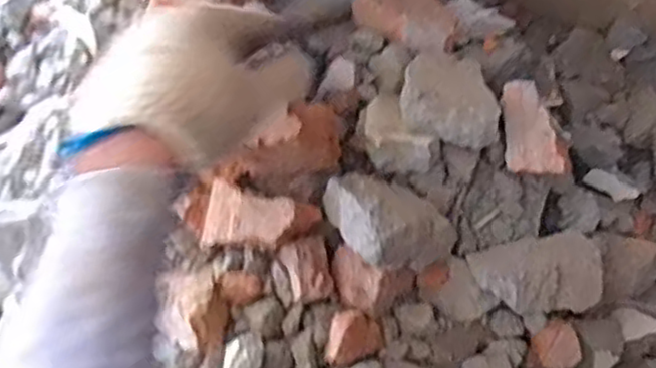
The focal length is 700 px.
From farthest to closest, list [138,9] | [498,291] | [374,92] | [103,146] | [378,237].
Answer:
[138,9]
[374,92]
[498,291]
[378,237]
[103,146]

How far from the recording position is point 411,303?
0.518 m

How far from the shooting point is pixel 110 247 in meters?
0.306

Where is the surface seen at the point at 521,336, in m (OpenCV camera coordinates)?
(0.149, 0.118, 0.528)

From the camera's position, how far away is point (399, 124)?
51.9cm

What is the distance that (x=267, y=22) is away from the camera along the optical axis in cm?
43.4

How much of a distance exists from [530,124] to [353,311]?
18.7 centimetres

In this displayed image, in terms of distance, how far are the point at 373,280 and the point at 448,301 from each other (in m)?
0.072

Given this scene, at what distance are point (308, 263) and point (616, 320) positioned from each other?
0.923ft

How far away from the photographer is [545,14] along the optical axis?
656 millimetres

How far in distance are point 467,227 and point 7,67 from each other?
45.2 cm

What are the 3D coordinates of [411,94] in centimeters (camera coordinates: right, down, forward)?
(6.2, -6.5, 50.6)

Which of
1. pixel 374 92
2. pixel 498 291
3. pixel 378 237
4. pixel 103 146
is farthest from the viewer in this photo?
pixel 374 92

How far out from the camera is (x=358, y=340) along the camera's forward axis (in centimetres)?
49.3

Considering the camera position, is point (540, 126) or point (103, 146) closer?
point (103, 146)

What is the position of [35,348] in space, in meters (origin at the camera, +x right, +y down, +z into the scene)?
(-0.114, 0.065, 0.291)

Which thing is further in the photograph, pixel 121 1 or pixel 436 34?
pixel 121 1

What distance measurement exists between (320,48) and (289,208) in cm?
17.2

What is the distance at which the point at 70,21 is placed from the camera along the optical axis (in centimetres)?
64.2

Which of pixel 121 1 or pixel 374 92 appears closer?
pixel 374 92

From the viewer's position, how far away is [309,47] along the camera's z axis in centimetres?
58.4

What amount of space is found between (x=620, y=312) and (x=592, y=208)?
0.107 meters

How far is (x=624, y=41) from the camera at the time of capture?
64.3 cm
